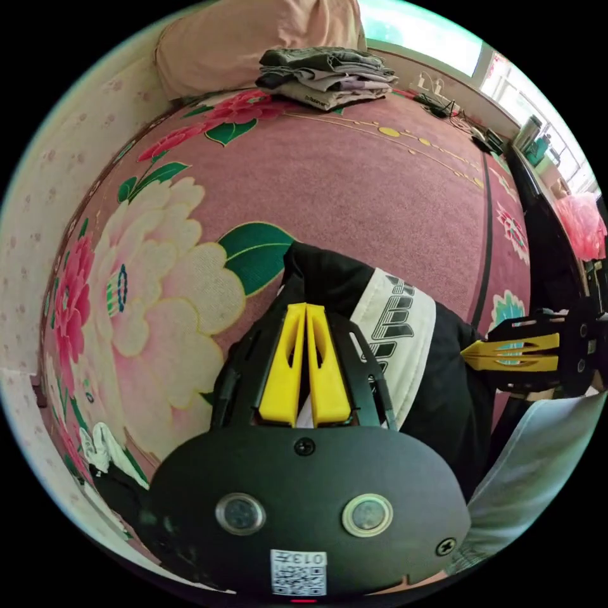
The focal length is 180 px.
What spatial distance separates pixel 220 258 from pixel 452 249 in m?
0.34

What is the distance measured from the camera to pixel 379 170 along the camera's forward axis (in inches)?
9.50

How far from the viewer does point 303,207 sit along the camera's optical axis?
0.23 meters

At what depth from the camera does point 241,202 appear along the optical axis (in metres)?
0.24

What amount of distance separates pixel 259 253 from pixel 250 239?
0.090 ft

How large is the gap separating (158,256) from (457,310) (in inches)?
18.47

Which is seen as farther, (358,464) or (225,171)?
(225,171)

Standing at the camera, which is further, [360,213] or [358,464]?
[360,213]

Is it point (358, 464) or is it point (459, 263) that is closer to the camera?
point (358, 464)

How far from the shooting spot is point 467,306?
19.2 cm

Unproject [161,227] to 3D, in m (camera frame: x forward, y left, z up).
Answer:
(0.245, 0.269, 0.152)

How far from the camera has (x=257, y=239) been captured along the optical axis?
8.77 inches

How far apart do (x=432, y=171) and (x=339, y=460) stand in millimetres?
456

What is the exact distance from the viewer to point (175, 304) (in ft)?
0.70

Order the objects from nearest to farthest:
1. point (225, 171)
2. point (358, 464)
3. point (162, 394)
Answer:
point (358, 464)
point (162, 394)
point (225, 171)

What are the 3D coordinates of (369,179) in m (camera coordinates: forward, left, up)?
(0.236, -0.103, 0.213)

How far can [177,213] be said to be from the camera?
0.25 metres

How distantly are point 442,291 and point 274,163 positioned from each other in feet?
1.13

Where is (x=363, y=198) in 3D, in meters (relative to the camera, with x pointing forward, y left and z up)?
(0.229, -0.084, 0.166)

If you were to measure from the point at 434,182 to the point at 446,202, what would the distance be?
5.0 cm

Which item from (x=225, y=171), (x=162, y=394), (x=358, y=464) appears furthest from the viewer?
(x=225, y=171)

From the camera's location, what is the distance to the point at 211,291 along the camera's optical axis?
21.4 cm

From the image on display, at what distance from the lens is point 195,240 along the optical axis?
23.2 cm
